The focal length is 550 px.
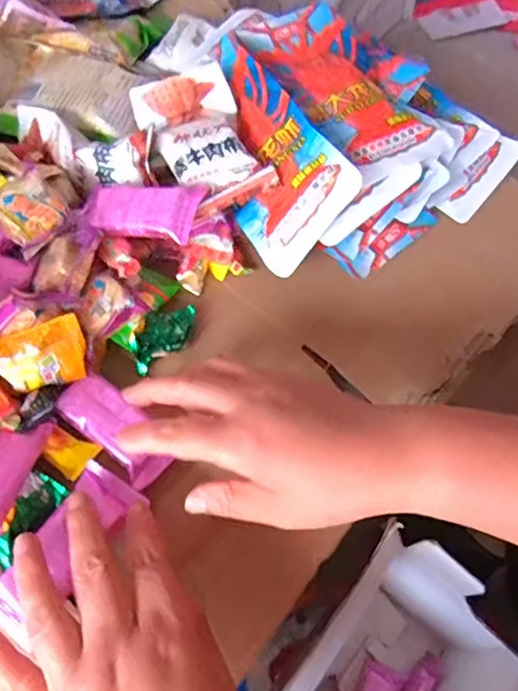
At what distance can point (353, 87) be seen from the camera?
444 millimetres

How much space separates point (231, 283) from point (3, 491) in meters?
0.225

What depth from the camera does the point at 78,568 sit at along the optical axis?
0.945 ft

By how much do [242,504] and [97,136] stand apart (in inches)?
12.45

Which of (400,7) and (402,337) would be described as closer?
(402,337)

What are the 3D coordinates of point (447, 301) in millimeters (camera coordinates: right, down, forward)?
(160, -37, 465)

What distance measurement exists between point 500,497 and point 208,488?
159 millimetres

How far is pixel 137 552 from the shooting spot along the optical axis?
0.993 feet

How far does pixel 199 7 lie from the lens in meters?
0.608

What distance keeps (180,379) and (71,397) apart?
0.088 m

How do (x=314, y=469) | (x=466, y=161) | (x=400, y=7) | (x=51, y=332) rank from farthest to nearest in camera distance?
(x=400, y=7) > (x=466, y=161) > (x=51, y=332) > (x=314, y=469)

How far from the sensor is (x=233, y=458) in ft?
0.979

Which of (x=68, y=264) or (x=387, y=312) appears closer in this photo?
(x=68, y=264)

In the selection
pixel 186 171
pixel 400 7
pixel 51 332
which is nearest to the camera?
pixel 51 332

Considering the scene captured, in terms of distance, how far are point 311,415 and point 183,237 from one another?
15.4 centimetres

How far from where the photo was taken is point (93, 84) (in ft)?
1.533

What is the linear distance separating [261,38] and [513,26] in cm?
124.3

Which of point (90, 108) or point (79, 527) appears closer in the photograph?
point (79, 527)

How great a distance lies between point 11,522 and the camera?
31.7cm

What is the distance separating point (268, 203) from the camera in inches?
16.38

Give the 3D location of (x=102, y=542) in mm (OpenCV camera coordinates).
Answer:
(-85, 106, 301)

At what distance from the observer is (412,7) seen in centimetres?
135.0

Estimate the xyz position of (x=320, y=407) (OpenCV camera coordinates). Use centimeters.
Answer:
(3.4, 3.5, 30.9)
